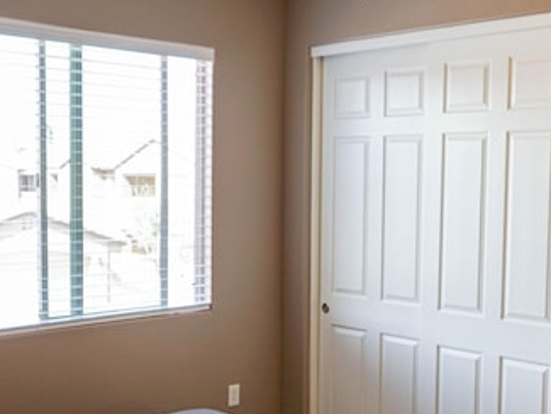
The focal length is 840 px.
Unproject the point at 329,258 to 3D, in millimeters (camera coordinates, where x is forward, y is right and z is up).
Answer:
(4547, 297, -282)

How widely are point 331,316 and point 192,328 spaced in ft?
2.49

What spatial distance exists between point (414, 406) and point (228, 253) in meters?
1.27

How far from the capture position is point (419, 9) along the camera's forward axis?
3999 mm

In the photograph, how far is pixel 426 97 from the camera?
4.04 meters

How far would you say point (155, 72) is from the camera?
4.20 m

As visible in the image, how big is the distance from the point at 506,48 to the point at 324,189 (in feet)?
4.35

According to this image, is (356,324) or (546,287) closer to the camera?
(546,287)

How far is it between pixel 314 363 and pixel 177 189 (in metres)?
1.23

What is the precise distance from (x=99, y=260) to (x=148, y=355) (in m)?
0.54

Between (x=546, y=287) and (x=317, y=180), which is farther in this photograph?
(x=317, y=180)

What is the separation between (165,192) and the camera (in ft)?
14.0

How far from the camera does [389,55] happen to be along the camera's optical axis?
422cm

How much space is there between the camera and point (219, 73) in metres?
4.41

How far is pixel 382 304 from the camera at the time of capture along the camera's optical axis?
427 cm

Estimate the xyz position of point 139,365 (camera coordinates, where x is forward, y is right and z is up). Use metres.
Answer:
(4.15, -0.66, -0.78)

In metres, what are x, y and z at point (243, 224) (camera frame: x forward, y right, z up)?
(4.56, -0.17, -0.10)

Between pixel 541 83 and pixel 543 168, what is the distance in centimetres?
37

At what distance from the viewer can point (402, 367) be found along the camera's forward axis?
418 centimetres

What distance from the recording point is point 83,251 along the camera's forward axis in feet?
13.1
